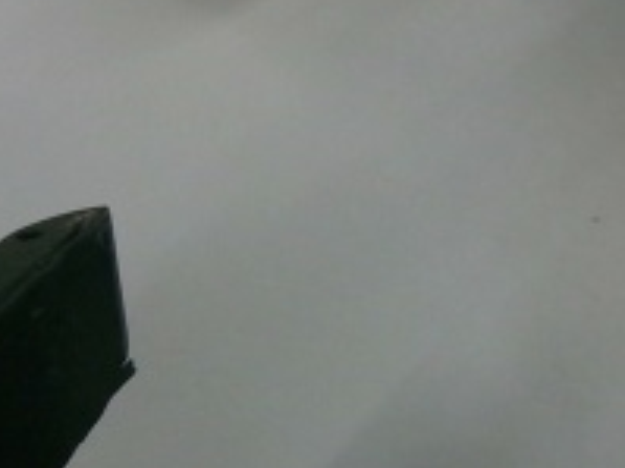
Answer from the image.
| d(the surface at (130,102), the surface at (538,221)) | 12.7 cm |
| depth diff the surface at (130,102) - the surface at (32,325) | 13.8 cm |
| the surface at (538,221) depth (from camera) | 17.0 cm |
